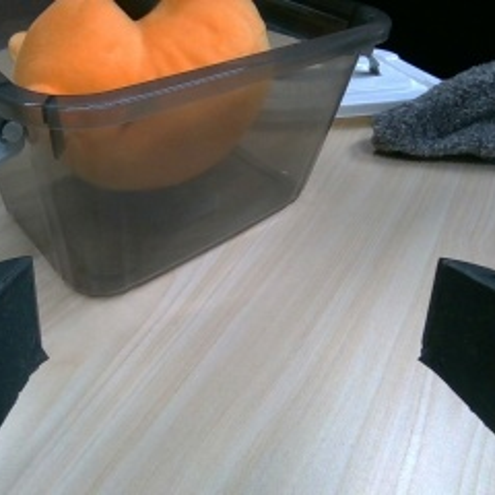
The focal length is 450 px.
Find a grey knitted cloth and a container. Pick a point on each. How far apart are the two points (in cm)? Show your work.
Grey knitted cloth: pixel (456, 122), depth ≈ 37.9 cm
Container: pixel (120, 225), depth ≈ 22.4 cm
Gap across the image ≈ 27.8 cm
Depth gap = 37.9 - 22.4 = 15.5 cm
Distance = √(gap across the image² + depth gap²) = √(27.8² + 15.5²) = 31.8 cm
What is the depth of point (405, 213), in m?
0.335
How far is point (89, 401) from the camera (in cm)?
21.4
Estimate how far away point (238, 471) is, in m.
0.195
